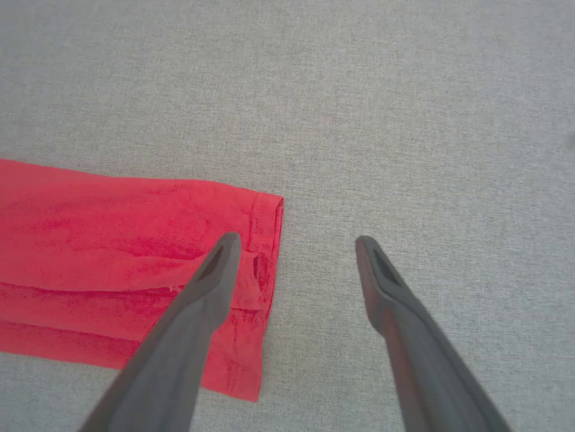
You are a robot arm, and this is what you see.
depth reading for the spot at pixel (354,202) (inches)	8.4
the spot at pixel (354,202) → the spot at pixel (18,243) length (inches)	9.8
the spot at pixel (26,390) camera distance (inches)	8.1
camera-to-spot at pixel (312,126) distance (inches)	9.1
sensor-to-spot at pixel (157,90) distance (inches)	9.7
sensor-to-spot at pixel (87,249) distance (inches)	8.2
